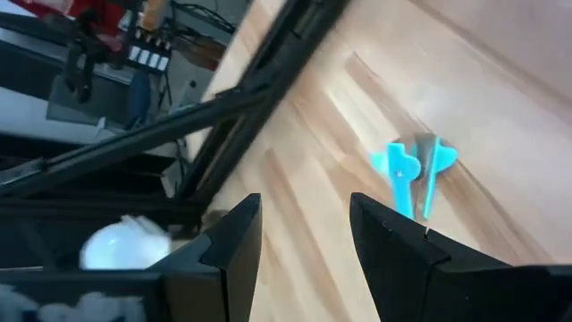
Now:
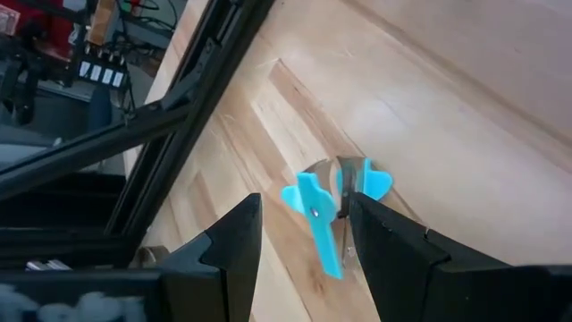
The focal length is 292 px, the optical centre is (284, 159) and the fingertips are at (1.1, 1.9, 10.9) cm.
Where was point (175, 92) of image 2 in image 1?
[259, 78]
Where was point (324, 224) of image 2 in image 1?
[405, 183]
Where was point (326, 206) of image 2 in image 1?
[411, 168]
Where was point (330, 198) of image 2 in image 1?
[416, 162]
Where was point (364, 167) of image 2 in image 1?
[435, 143]
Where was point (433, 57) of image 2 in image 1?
[497, 57]
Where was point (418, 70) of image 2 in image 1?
[484, 67]
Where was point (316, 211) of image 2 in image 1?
[399, 173]
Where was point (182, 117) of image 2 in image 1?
[260, 100]
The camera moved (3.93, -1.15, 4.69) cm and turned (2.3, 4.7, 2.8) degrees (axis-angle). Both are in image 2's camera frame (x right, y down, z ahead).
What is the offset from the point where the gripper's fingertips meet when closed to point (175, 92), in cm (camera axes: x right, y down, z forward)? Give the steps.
Match in image 1: (259, 78)
Lens distortion: small
Without the rotation = (259, 78) rotated by (-2.3, -4.7, -2.8) degrees = (231, 92)
Shift in x = 231 − 175 = 56 px
Pixels from centre = 231 − 284 = -53 px
Depth = (focal length × move right − pixels from centre × move ahead) ÷ shift = (292 × 3.93 − (-53) × 4.69) ÷ 56 = (1147.56 − (-248.57)) ÷ 56 = 1396.13 ÷ 56 = 24.9 cm
Right of the camera = (x − centre x) × depth ÷ focal length = (175 − 284) × 24.9 ÷ 292 = -9.3 cm
Down from the camera = (y − centre y) × depth ÷ focal length = (92 − 159) × 24.9 ÷ 292 = -5.7 cm
Offset = (right, down, depth) − fingertips = (-9.3, -5.7, 24.9) − (1.1, 1.9, 10.9) = (-10.4, -7.6, 14.0) cm
Between the fingers? no
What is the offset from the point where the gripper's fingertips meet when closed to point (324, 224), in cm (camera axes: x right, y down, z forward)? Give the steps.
Match in image 1: (405, 183)
Lens distortion: small
Without the rotation = (405, 183) rotated by (-2.3, -4.7, -2.8) degrees = (379, 189)
Shift in x = 379 − 324 = 55 px
Pixels from centre = 379 − 284 = 95 px
Depth = (focal length × move right − pixels from centre × move ahead) ÷ shift = (292 × 3.93 − 95 × 4.69) ÷ 55 = (1147.56 − 445.55) ÷ 55 = 702.01 ÷ 55 = 12.8 cm
Right of the camera = (x − centre x) × depth ÷ focal length = (324 − 284) × 12.8 ÷ 292 = 1.8 cm
Down from the camera = (y − centre y) × depth ÷ focal length = (224 − 159) × 12.8 ÷ 292 = 2.8 cm
Offset = (right, down, depth) − fingertips = (1.8, 2.8, 12.8) − (1.1, 1.9, 10.9) = (0.7, 0.9, 1.9) cm
Between the fingers? maybe
